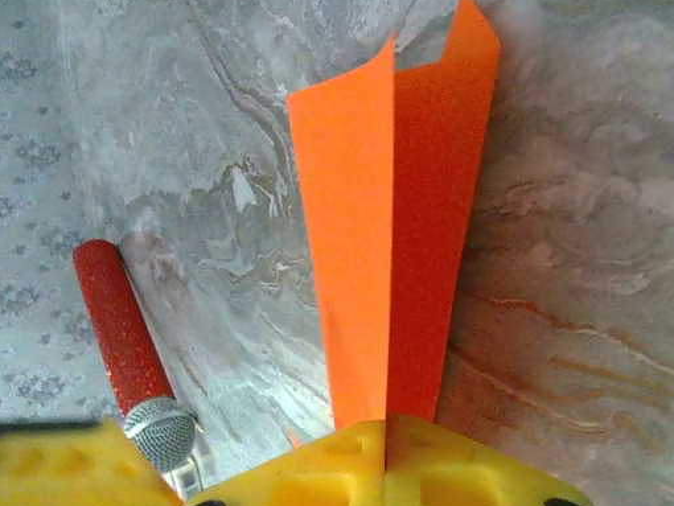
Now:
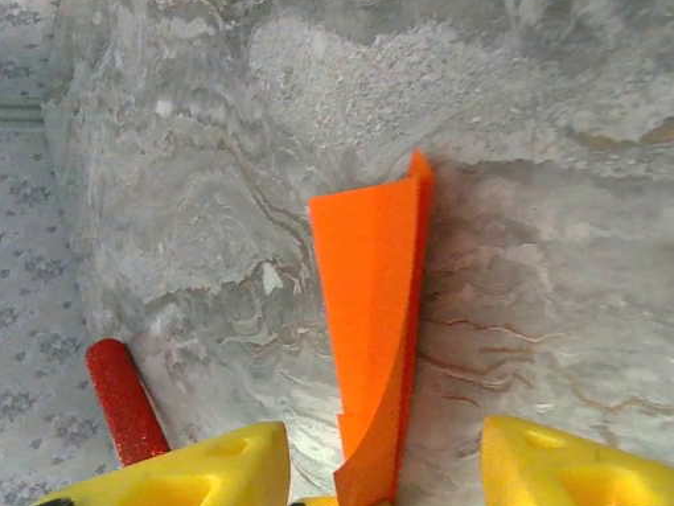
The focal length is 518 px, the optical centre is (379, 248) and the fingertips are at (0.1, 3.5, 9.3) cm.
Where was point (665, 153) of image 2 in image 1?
out of view
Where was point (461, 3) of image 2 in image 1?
out of view
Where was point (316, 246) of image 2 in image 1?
[295, 153]
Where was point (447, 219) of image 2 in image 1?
[514, 113]
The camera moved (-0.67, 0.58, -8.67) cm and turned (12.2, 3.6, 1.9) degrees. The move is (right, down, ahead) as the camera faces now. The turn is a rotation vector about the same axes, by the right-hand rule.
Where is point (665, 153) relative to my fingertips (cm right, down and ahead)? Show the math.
Same point in image 1: out of view, so can't triangulate
Depth by eye ≈ 12.7 cm
Right of the camera = (x - centre x) · depth / focal length = (665 - 379) · 12.7 / 518 = 7.0 cm
Down from the camera = (y - centre y) · depth / focal length = (153 - 248) · 12.7 / 518 = -2.3 cm
From the fingertips = (right, down, depth) - fingertips = (7.0, -2.3, 12.7) - (0.1, 3.5, 9.3) = (6.9, -5.8, 3.4) cm
Would closing now pinch that exact spot? no
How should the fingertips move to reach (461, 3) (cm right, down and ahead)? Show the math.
Same point in image 1: out of view, so can't triangulate
Depth by eye ≈ 16.7 cm
Right of the camera = (x - centre x) · depth / focal length = (461 - 379) · 16.7 / 518 = 2.6 cm
Down from the camera = (y - centre y) · depth / focal length = (3 - 248) · 16.7 / 518 = -7.9 cm
From the fingertips = (right, down, depth) - fingertips = (2.6, -7.9, 16.7) - (0.1, 3.5, 9.3) = (2.5, -11.4, 7.4) cm
Would closing now pinch that exact spot? no
